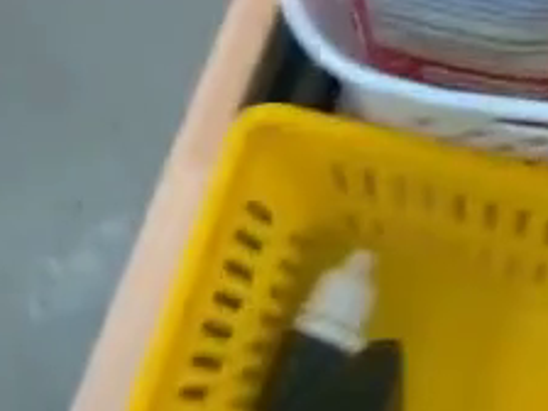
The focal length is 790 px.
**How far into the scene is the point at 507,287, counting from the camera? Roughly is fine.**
8 in.

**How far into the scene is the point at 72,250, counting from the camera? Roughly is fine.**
47 in.

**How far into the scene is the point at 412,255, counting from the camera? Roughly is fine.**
8 in.

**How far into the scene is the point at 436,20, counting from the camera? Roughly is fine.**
6 in.

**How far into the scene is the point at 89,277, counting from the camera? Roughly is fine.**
46 in.

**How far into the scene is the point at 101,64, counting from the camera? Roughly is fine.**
50 in.

